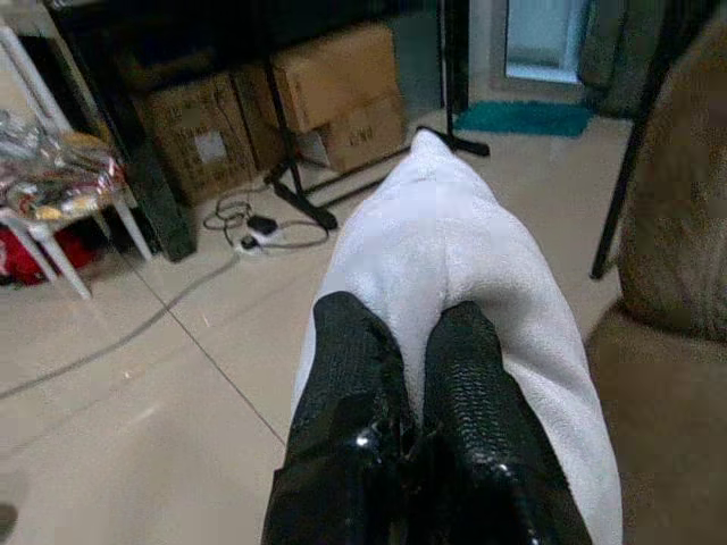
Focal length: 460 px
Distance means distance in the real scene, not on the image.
The distance of pixel 56,405 from pixel 199,304 is about 14.4 inches.
Pixel 50,70 appears at a camera distance of 55.1 inches.
Looking through the camera, pixel 680,200 is about 14.6 inches away.
Between pixel 56,405 and pixel 156,303, the one more in the foreground is pixel 56,405.
